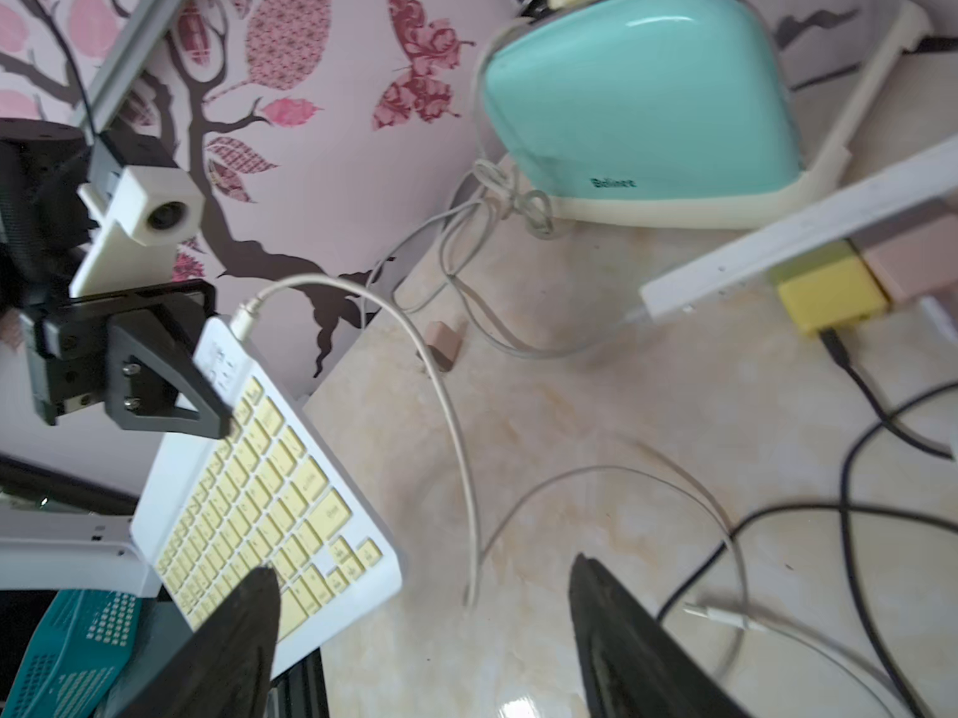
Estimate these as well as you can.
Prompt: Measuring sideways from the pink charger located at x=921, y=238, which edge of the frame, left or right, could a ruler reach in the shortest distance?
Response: right

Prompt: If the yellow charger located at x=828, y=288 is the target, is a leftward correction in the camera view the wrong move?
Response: yes

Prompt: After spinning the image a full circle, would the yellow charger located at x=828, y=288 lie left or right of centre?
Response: right

